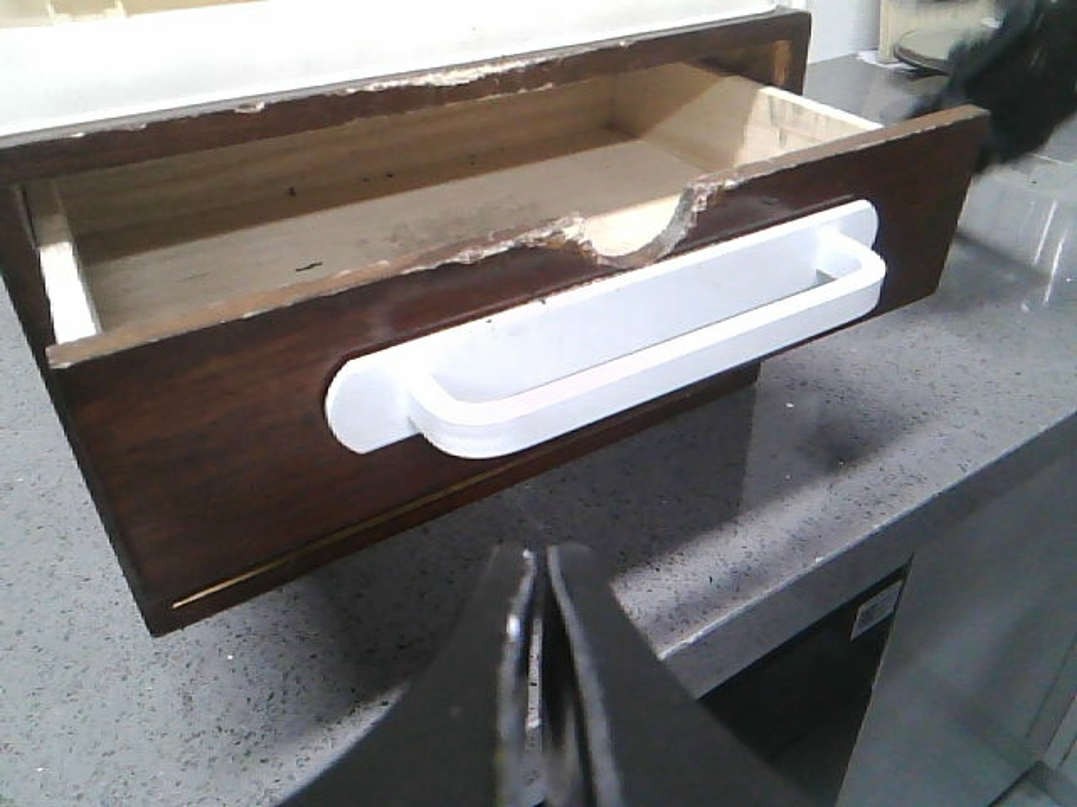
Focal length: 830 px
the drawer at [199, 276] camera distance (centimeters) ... 36.2
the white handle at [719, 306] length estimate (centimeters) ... 18.3
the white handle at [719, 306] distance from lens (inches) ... 10.9
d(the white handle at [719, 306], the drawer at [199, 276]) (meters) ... 0.225
